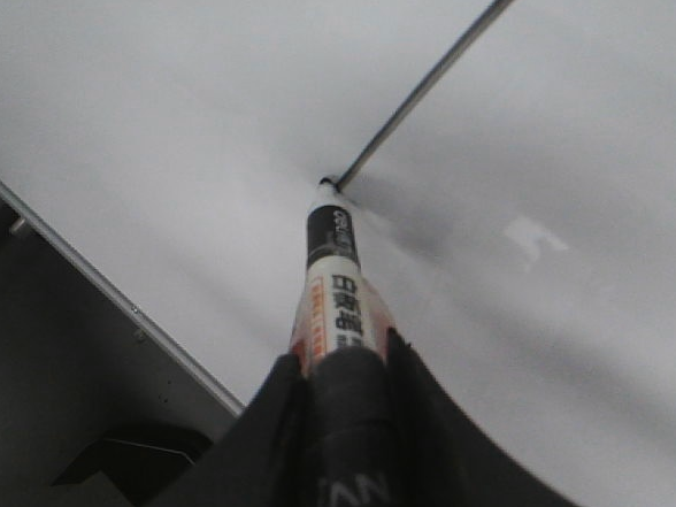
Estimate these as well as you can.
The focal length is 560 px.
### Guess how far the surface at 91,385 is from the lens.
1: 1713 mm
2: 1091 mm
2: 1091 mm

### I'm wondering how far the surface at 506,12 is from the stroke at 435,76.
27 mm

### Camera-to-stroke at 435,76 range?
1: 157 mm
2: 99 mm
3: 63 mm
1: 157 mm

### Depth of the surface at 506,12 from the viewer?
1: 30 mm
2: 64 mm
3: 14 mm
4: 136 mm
4: 136 mm

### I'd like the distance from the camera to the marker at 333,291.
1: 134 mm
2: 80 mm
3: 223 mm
1: 134 mm

